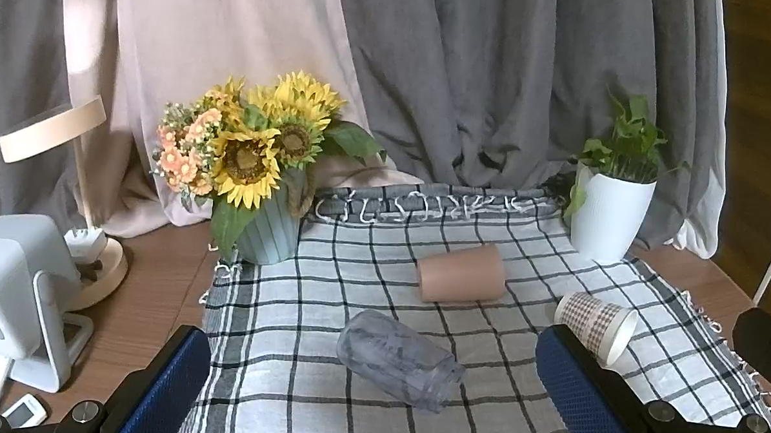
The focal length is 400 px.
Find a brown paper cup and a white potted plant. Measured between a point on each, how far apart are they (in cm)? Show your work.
Brown paper cup: pixel (460, 272), depth ≈ 49.4 cm
White potted plant: pixel (613, 216), depth ≈ 54.2 cm
Gap in the image plane ≈ 27.6 cm
Depth gap = 54.2 - 49.4 = 4.8 cm
Distance = √(gap in the image plane² + depth gap²) = √(27.6² + 4.8²) = 28.0 cm
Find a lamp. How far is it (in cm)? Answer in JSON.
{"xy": [88, 254], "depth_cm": 51.8}
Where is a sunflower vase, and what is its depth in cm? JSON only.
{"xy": [264, 229], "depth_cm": 56.4}
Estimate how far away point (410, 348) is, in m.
0.37
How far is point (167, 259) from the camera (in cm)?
60.9
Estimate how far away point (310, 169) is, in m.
0.58
